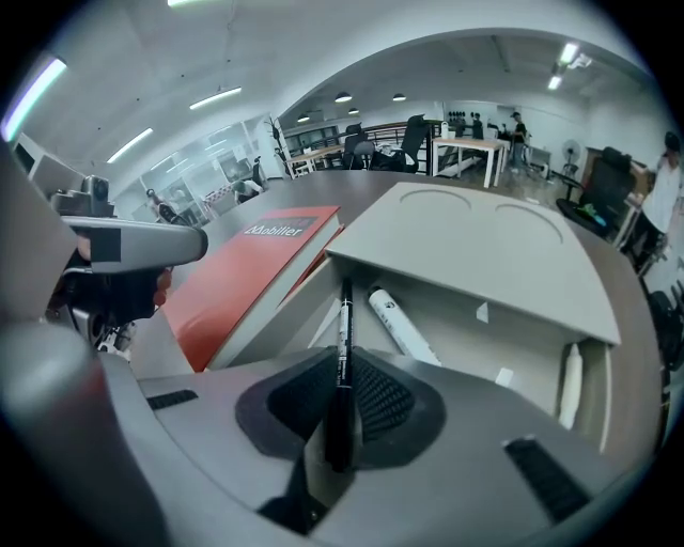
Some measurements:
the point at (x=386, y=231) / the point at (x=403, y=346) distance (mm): 91
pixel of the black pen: (x=342, y=352)
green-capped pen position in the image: Green-capped pen not visible.
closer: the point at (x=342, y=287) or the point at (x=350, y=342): point at (x=350, y=342)
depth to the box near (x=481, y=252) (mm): 94
